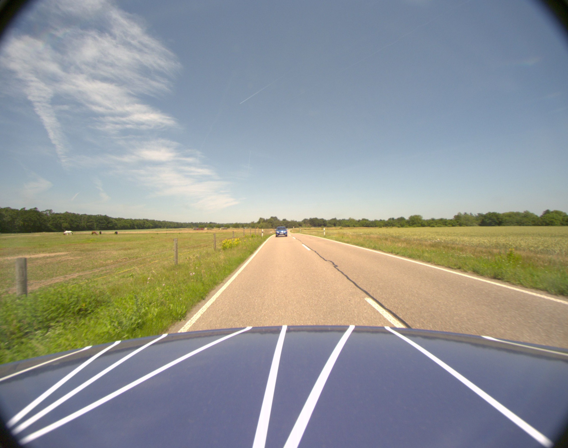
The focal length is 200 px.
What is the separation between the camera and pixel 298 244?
16588 millimetres

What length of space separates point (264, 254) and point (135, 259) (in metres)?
9.32

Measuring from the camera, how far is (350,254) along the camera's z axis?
10.4 metres

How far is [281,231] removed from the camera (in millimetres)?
29104

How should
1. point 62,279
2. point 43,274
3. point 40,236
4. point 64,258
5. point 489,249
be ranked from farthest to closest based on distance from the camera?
1. point 40,236
2. point 64,258
3. point 489,249
4. point 43,274
5. point 62,279

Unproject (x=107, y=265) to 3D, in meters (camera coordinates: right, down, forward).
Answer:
(-10.52, 2.35, 11.81)

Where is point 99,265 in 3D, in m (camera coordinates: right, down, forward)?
(-11.20, 2.39, 12.01)

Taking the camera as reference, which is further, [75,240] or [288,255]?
[75,240]

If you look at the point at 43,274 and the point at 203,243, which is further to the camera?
the point at 203,243

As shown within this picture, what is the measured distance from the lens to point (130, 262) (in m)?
12.9

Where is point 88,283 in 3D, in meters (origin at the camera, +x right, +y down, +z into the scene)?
(-7.95, 2.33, 8.08)

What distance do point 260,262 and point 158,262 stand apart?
7032 millimetres

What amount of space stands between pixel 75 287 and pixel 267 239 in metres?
17.9

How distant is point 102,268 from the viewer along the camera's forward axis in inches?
441

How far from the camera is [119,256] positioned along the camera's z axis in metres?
15.4

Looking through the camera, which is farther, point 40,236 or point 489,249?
point 40,236

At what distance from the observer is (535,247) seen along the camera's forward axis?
432 inches

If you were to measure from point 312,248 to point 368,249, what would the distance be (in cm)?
358

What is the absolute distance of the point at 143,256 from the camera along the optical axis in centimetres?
1493

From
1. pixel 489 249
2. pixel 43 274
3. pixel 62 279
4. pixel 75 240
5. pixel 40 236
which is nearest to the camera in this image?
pixel 62 279

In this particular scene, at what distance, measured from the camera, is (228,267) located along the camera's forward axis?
23.5ft

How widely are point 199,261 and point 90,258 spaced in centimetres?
1169

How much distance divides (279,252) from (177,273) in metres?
5.81
